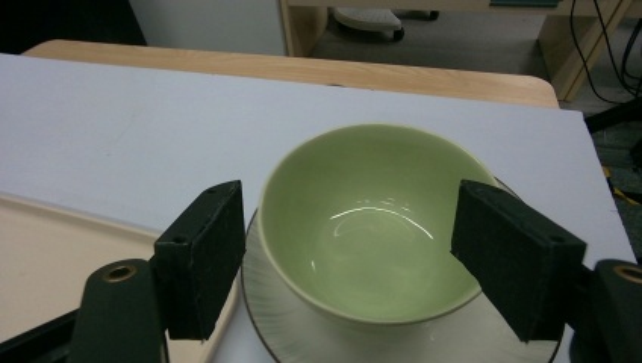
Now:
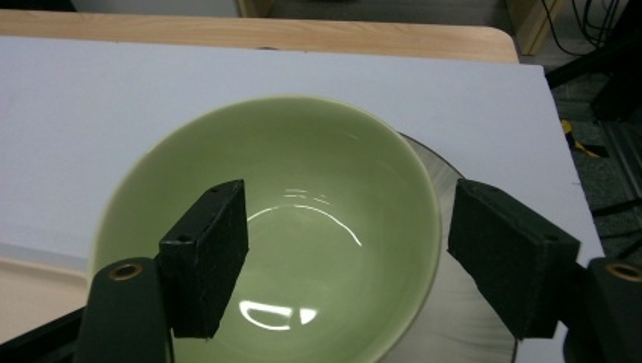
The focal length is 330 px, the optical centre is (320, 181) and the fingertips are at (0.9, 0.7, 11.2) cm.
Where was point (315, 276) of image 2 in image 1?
[395, 263]
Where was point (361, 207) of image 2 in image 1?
[435, 213]
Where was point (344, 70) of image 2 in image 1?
[406, 106]
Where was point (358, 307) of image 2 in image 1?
[431, 289]
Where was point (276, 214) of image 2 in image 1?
[362, 214]
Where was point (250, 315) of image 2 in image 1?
[344, 288]
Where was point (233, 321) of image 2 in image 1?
[331, 291]
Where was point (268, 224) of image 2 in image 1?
[356, 222]
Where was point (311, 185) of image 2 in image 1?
[393, 194]
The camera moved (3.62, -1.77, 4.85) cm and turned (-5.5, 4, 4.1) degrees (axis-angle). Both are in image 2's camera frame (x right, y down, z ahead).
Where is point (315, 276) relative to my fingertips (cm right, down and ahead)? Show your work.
Match in image 1: (395, 263)
Lens distortion: small
With the camera's turn undone = (395, 263) rotated by (5.5, -4, -4.1) degrees = (374, 225)
Disparity in x = 374 − 315 = 59 px
Pixels from centre = 374 − 320 = 54 px
Depth = (focal length × move right − pixels from centre × move ahead) ÷ disparity = (330 × 3.62 − 54 × 4.85) ÷ 59 = (1194.6 − 261.9) ÷ 59 = 932.7 ÷ 59 = 15.8 cm
Right of the camera = (x − centre x) × depth ÷ focal length = (315 − 320) × 15.8 ÷ 330 = -0.2 cm
Down from the camera = (y − centre y) × depth ÷ focal length = (276 − 181) × 15.8 ÷ 330 = 4.5 cm
From the fingertips = (right, down, depth) − fingertips = (-0.2, 4.5, 15.8) − (0.9, 0.7, 11.2) = (-1.1, 3.8, 4.6) cm
If I closed now, would that point be between the fingertips? no
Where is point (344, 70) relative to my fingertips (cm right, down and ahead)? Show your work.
Match in image 1: (406, 106)
Lens distortion: small
With the camera's turn undone = (406, 106) rotated by (5.5, -4, -4.1) degrees = (377, 68)
Disparity in x = 377 − 344 = 33 px
Pixels from centre = 377 − 320 = 57 px
Depth = (focal length × move right − pixels from centre × move ahead) ÷ disparity = (330 × 3.62 − 57 × 4.85) ÷ 33 = (1194.6 − 276.45) ÷ 33 = 918.15 ÷ 33 = 27.8 cm
Right of the camera = (x − centre x) × depth ÷ focal length = (344 − 320) × 27.8 ÷ 330 = 2.0 cm
Down from the camera = (y − centre y) × depth ÷ focal length = (70 − 181) × 27.8 ÷ 330 = -9.4 cm
From the fingertips = (right, down, depth) − fingertips = (2.0, -9.4, 27.8) − (0.9, 0.7, 11.2) = (1.1, -10.1, 16.6) cm
If I closed now, would that point be between the fingertips? no
